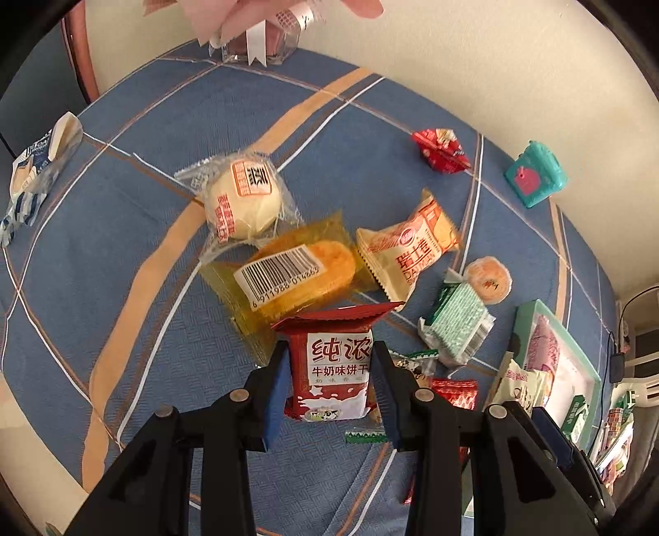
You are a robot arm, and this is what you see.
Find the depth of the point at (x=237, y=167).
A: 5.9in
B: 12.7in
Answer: A
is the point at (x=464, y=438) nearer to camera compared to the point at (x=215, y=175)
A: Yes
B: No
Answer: A
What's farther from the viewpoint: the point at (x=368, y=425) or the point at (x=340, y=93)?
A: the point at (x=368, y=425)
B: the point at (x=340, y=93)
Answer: B
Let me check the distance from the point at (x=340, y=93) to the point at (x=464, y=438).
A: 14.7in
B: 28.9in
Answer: A
